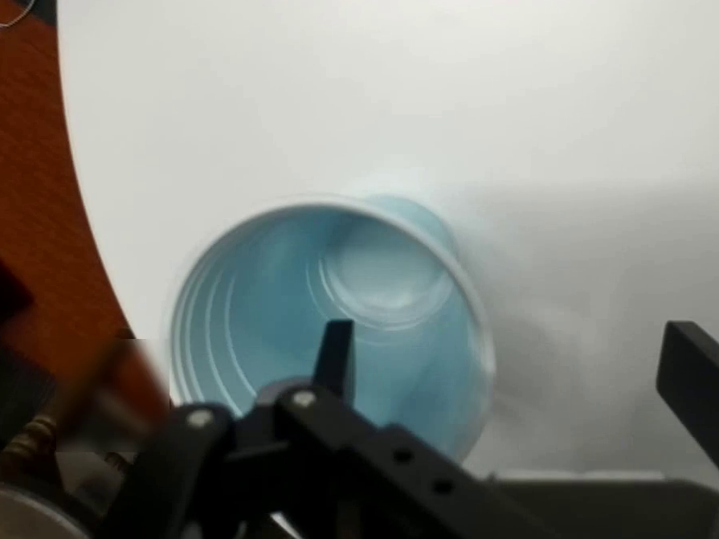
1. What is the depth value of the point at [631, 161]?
24.1 cm.
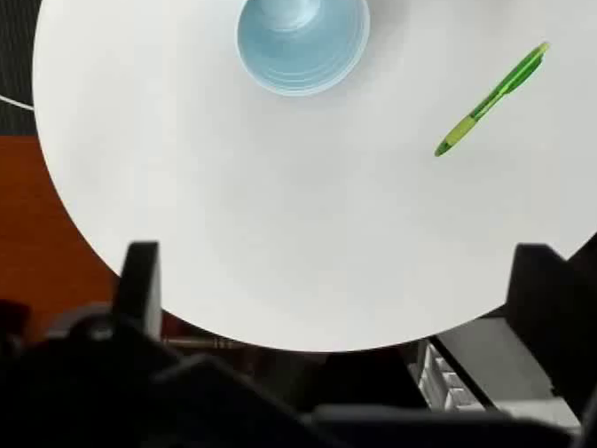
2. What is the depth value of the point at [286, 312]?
74.7 cm.
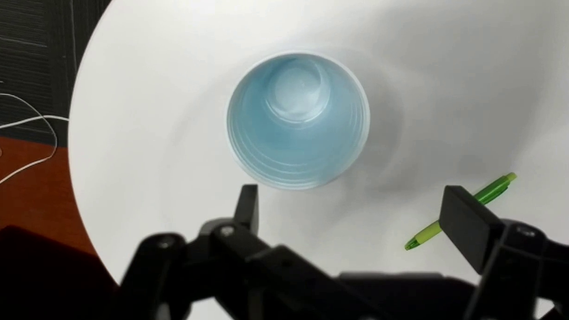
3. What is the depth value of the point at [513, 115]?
33.5 cm.
